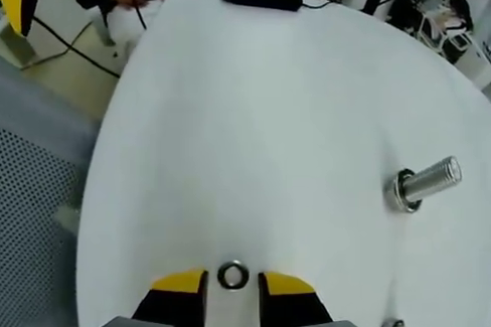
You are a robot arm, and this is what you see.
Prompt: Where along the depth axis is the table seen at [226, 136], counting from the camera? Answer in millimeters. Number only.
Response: 151

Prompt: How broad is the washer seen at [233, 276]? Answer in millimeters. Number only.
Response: 20

